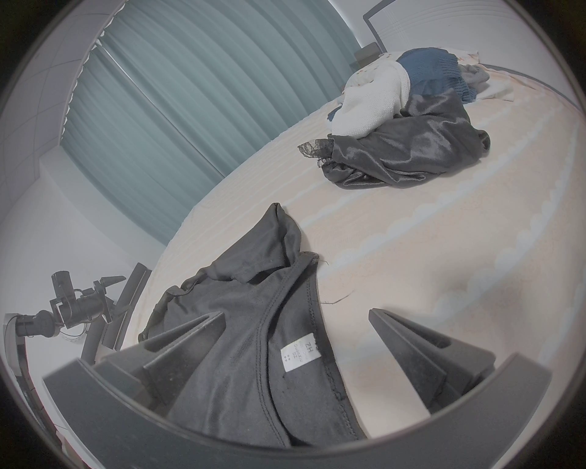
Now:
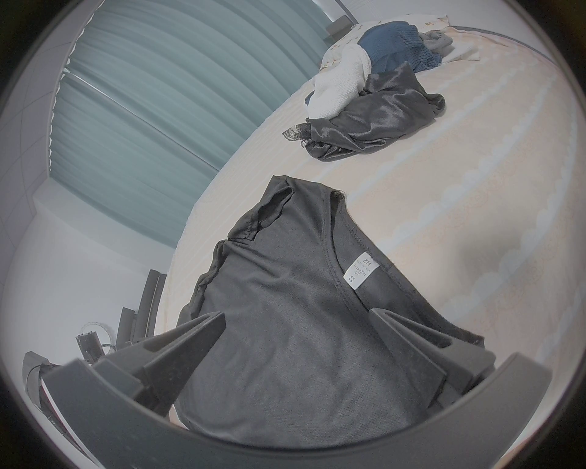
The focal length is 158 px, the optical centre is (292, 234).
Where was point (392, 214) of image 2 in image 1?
[434, 279]
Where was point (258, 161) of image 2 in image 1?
[265, 174]
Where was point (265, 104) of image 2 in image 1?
[283, 120]
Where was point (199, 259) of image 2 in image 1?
[183, 270]
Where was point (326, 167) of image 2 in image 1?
[344, 195]
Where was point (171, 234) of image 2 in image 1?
[165, 231]
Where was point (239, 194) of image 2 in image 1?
[237, 207]
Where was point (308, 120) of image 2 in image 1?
[330, 136]
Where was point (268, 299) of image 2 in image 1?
[247, 355]
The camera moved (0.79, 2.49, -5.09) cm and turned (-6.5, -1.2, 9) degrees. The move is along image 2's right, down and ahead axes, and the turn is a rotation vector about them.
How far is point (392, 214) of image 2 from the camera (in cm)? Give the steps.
Match in image 1: (434, 279)
Lens distortion: too large to triangulate
Depth ≈ 13.8 cm
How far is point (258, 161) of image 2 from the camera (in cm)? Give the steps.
Match in image 1: (265, 174)
Lens distortion: small
Without the rotation = (265, 174) rotated by (6.5, 1.2, -9) degrees = (256, 158)
Disparity in y = 158 - 161 = -3 px, too small to triangulate
Depth ≈ 50.6 cm
